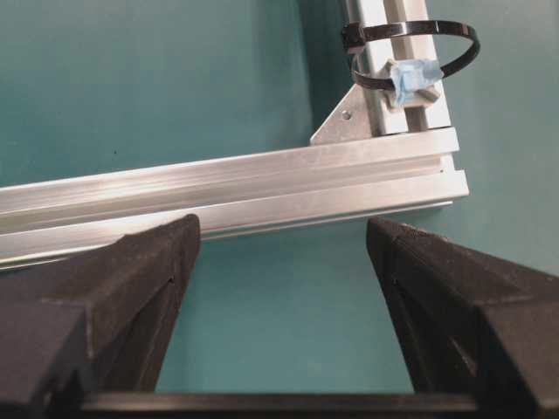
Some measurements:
* **distant one of pixel column 352, row 36, pixel column 502, row 356:** pixel column 352, row 36
* **distant one of pixel column 93, row 267, pixel column 251, row 43:** pixel column 251, row 43
* **distant one of pixel column 198, row 321, pixel column 514, row 313:** pixel column 198, row 321
* **Euclidean distance pixel column 514, row 313 to pixel column 502, row 356:** 0.7 cm
* **camera depth of pixel column 422, row 167:** 23.3 cm
* **pixel column 198, row 321 distance from pixel column 251, row 43:** 13.1 cm
